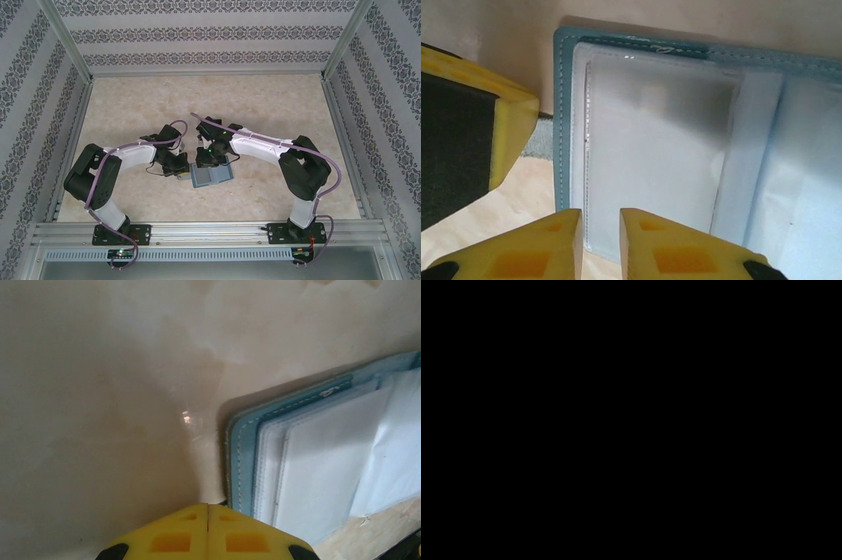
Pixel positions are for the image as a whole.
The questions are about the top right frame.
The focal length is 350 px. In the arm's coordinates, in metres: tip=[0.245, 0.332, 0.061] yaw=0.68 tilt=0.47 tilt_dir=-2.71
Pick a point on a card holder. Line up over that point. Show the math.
Card holder: pixel (713, 161)
Where the gripper would land: (656, 147)
Gap right in the picture ~ 0.021 m
Gap up in the picture ~ -0.001 m
Picture right, in the arm's axes = (cos(yaw), sin(yaw)) = (cos(0.68), sin(0.68)) = (0.778, 0.629)
Picture up, in the arm's axes = (-sin(yaw), cos(yaw)) = (-0.629, 0.778)
Move = gap right * picture right + gap up * picture up = 0.021 * (0.778, 0.629) + (-0.001) * (-0.629, 0.778) = (0.017, 0.012) m
New position = tip + move = (0.245, 0.332) + (0.017, 0.012) = (0.262, 0.344) m
Distance to move = sqrt(0.017**2 + 0.012**2) = 0.021 m
Lined up already (within 0.02 m)? 0.021 >= 0.02, so no
